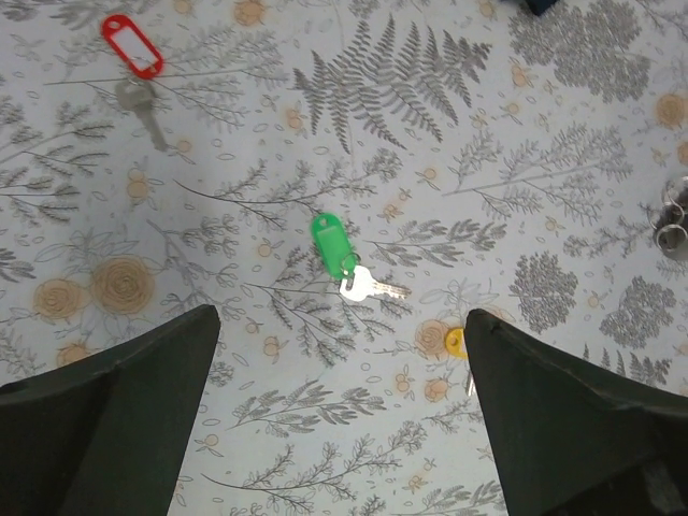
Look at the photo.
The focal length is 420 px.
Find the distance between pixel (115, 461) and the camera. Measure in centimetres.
8.6 cm
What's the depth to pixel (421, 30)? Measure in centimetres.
31.4 cm
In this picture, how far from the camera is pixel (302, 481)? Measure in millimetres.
295 mm
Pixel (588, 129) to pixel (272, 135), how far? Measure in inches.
10.0 in
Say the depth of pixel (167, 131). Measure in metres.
0.283 m
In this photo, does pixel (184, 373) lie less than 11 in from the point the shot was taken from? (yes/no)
Yes
